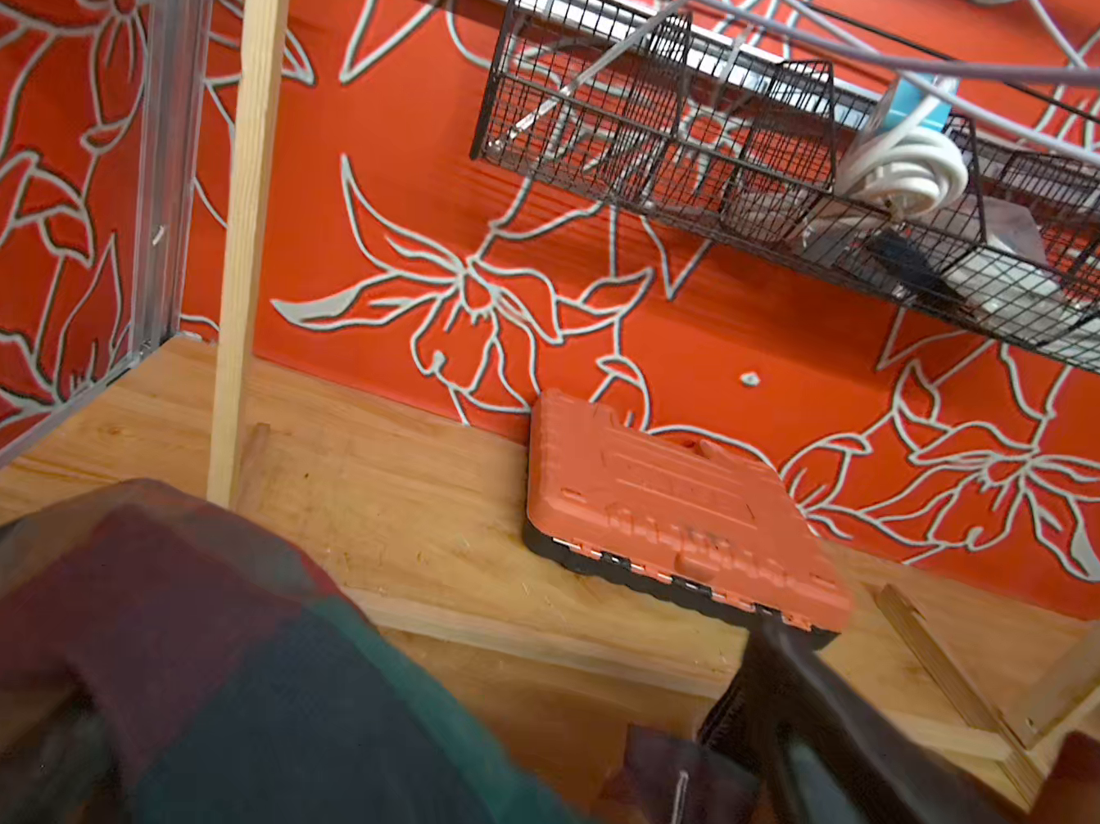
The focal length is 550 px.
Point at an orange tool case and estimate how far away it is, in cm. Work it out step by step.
Pixel: (647, 513)
Edge pixels: (529, 468), (835, 571)
Size in pixels = √((835 − 529)² + (571 − 468)²) = 323 px
Real size ≈ 26.6 cm
Depth = focal length × real size / size in pixels = 550 × 26.6 / 323 = 45.3 cm
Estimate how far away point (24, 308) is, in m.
0.423
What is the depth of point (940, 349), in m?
0.570
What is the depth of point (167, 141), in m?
0.513
